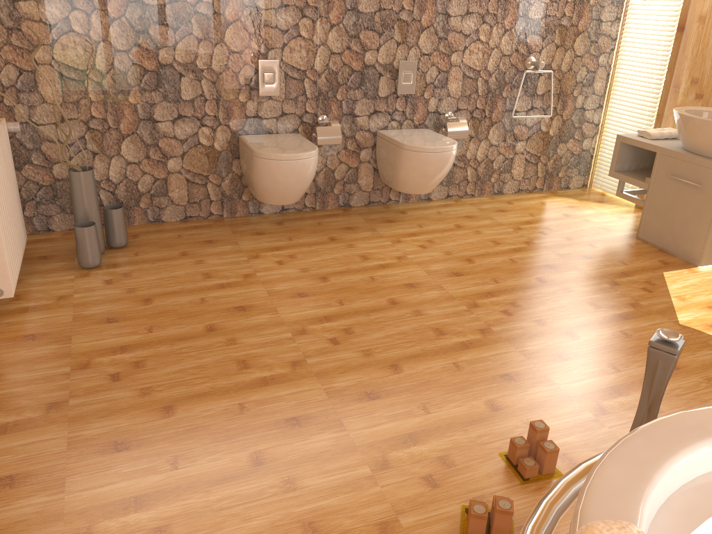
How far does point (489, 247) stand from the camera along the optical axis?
3.54 meters

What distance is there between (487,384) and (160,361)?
1.22m

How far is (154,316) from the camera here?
2.63 m

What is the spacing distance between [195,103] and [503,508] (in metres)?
2.75

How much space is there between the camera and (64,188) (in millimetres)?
3373

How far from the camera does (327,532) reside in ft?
5.29

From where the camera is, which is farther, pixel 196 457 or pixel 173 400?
pixel 173 400

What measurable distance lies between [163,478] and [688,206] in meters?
3.06

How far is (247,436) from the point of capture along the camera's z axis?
1948mm

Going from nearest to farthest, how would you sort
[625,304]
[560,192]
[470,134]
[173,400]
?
[173,400] → [625,304] → [470,134] → [560,192]

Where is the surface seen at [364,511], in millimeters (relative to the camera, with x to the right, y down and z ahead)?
(24, 668, 1684)

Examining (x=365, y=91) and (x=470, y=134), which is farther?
(x=470, y=134)

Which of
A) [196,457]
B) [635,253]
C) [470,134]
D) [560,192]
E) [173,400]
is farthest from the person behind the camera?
[560,192]

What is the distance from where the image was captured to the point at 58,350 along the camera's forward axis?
2351mm

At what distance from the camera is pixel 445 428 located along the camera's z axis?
202cm

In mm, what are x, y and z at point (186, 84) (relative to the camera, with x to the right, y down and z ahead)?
(-932, -1005, 3396)

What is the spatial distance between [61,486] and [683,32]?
417 centimetres

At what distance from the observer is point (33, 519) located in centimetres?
161

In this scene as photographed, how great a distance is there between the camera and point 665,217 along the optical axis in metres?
3.57

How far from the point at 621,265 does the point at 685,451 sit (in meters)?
2.66

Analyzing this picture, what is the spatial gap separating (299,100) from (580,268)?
1.87 meters

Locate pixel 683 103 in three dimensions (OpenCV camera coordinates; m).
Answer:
(2.09, -1.05, 3.94)

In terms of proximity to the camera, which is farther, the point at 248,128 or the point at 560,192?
the point at 560,192
